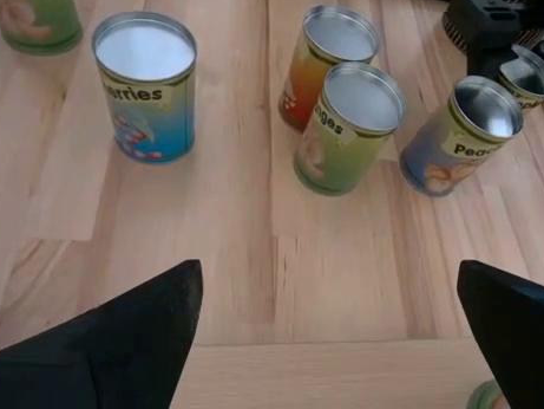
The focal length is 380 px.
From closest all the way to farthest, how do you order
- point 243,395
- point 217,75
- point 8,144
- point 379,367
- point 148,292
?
point 148,292 → point 243,395 → point 379,367 → point 8,144 → point 217,75

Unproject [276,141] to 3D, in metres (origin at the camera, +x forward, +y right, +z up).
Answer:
(0.373, 0.006, 0.061)

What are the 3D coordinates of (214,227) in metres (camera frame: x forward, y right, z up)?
(0.320, -0.047, -0.019)

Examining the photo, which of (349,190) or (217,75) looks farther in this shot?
(217,75)

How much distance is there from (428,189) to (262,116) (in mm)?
184

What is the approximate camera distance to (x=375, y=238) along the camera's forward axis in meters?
0.342

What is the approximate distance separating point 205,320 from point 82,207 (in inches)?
5.18

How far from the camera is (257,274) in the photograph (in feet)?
1.008

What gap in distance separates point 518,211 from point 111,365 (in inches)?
17.26

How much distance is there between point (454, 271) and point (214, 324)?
0.221 meters

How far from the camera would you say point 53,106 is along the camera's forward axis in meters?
0.346

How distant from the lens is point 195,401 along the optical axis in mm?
219

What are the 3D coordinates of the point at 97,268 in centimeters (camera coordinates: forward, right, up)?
(28.8, -12.7, -4.7)

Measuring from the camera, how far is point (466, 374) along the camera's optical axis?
0.828ft

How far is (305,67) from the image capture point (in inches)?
12.77

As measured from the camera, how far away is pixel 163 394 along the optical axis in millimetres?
84

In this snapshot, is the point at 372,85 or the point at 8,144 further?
the point at 8,144

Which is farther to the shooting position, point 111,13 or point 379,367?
point 111,13

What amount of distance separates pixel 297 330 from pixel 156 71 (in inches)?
8.29

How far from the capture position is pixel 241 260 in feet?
1.019

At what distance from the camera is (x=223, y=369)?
0.229 metres

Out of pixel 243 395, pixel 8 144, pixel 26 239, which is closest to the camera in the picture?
pixel 243 395

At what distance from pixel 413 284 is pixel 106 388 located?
0.307m
